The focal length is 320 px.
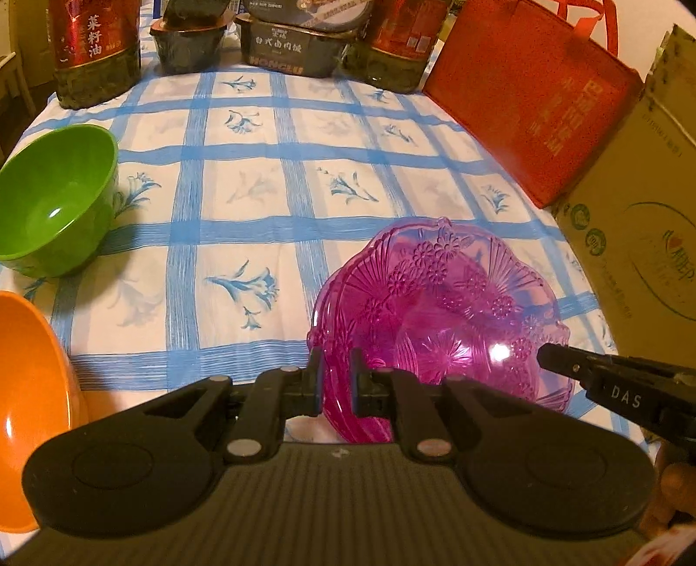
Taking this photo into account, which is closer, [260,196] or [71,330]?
[71,330]

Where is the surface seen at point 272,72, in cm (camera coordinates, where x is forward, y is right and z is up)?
(46.3, -11.3, 34.3)

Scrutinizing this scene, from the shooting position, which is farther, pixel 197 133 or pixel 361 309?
pixel 197 133

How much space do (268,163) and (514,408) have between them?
0.332 meters

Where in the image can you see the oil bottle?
[92, 48]

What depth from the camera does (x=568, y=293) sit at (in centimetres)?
35.4

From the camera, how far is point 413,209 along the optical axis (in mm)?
352

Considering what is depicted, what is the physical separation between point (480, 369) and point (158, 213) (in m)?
0.309

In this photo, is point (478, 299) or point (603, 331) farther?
point (603, 331)

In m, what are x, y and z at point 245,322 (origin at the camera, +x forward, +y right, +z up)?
(0.238, -0.071, -0.035)

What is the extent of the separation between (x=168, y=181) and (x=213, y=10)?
30.8cm

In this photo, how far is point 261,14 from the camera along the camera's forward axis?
1.259 feet

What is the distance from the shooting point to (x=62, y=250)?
17.0cm

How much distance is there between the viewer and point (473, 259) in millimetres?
236

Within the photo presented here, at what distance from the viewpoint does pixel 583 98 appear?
30.7 cm

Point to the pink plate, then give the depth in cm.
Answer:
(439,322), 23.9 cm

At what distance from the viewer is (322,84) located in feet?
1.541

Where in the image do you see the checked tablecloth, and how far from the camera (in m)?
(243, 182), 0.314 m

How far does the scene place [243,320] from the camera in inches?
9.39

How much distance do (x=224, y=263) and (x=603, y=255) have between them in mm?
497
